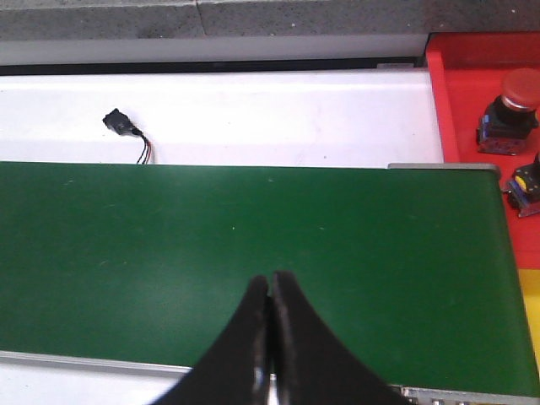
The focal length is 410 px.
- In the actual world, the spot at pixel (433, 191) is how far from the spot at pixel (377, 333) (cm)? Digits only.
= 10.5
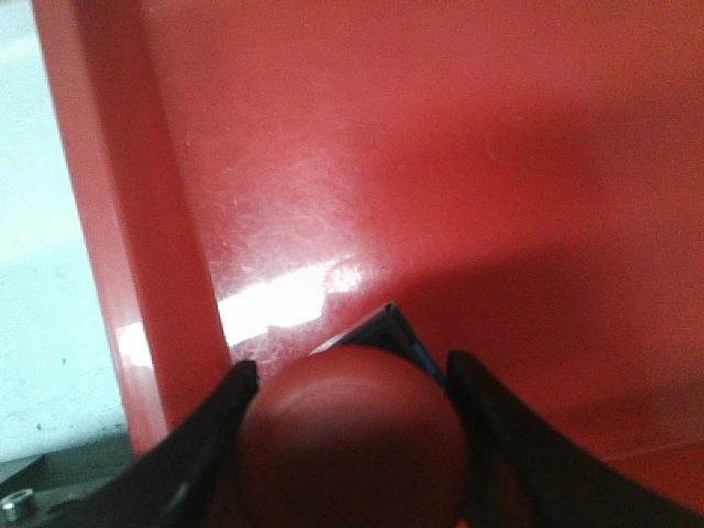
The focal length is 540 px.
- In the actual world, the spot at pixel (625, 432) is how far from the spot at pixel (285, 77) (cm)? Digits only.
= 15.5
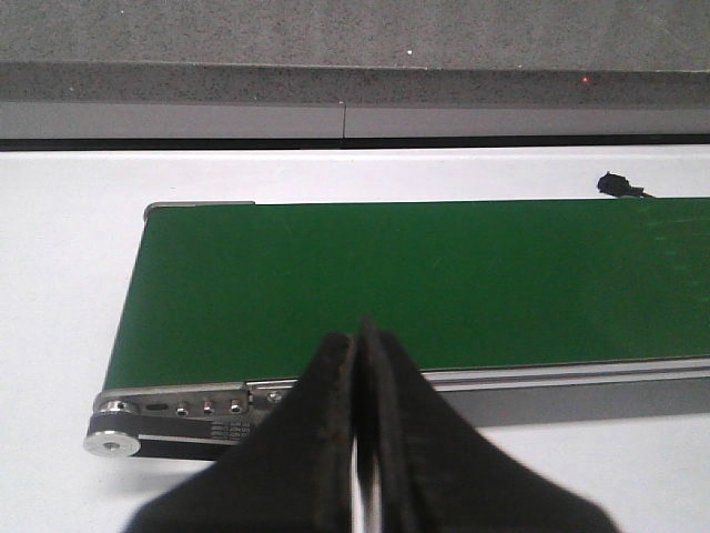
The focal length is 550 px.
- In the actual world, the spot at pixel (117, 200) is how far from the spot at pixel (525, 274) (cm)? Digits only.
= 36.4
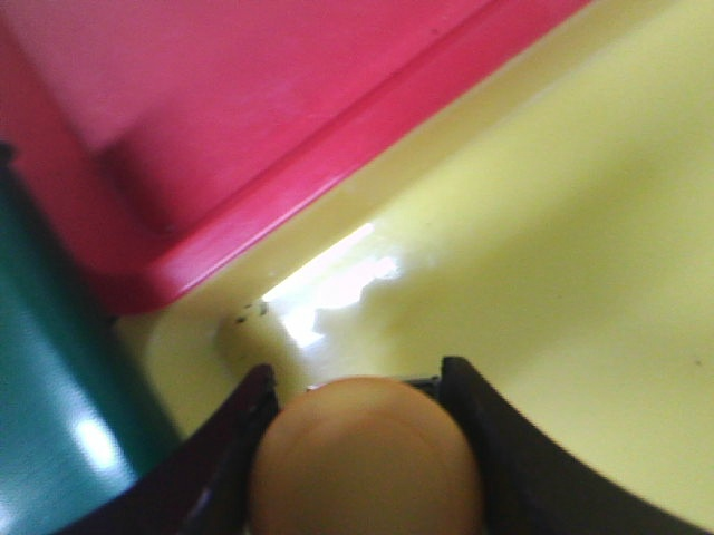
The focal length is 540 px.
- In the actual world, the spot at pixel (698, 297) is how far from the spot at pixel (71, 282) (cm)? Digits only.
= 18.3
